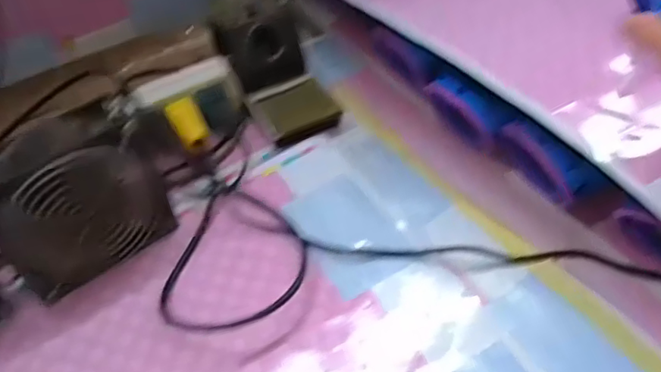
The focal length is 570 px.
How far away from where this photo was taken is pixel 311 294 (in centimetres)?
41.6

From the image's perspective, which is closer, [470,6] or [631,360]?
[631,360]

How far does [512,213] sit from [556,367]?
0.141 meters

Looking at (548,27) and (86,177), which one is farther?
(548,27)

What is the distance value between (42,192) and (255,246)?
0.510ft

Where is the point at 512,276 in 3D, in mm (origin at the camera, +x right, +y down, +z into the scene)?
(132, 66, 415)

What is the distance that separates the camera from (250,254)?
0.445 metres

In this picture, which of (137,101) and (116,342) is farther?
(137,101)

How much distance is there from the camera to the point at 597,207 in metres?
0.436

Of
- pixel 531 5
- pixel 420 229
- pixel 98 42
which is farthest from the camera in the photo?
pixel 98 42

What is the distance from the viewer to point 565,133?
0.389 meters

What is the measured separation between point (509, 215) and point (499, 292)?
0.087 meters

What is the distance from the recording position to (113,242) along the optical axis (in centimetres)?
43.4

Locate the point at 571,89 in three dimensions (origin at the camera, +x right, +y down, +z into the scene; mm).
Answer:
(175, -70, 419)

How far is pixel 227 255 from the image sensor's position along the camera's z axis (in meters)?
0.446

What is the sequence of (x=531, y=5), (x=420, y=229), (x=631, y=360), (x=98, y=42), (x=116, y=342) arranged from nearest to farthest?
(x=631, y=360) → (x=116, y=342) → (x=420, y=229) → (x=531, y=5) → (x=98, y=42)

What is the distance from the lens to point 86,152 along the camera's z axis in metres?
0.390

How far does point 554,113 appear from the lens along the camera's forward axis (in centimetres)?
39.5

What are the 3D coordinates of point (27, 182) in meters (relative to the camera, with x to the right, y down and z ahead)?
(-0.194, -0.002, 0.367)

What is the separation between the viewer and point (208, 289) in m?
0.425

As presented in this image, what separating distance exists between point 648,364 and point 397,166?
24.2 cm

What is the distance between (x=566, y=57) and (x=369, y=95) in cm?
18.7

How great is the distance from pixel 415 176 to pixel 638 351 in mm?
214
